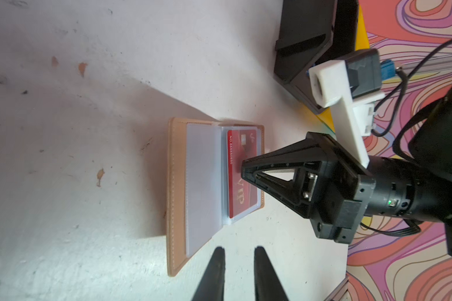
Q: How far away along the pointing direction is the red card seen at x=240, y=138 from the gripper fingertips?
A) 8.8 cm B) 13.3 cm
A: B) 13.3 cm
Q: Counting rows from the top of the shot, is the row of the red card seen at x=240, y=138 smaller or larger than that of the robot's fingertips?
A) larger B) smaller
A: B) smaller
